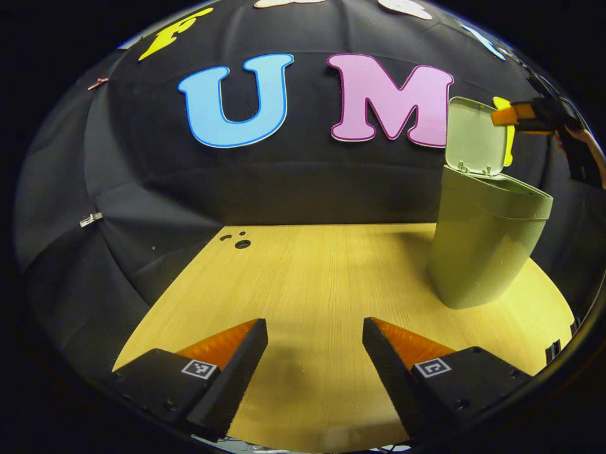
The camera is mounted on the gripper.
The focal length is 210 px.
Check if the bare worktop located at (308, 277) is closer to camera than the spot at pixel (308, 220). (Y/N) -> Y
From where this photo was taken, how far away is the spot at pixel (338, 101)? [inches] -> Around 16.0 inches.
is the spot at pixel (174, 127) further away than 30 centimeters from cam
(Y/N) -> Y
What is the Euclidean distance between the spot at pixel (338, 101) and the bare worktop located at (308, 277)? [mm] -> Somewhere around 504 millimeters.
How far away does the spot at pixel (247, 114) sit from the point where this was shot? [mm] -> 438 millimeters, roughly.
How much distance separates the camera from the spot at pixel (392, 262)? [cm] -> That's 48.7 centimeters.
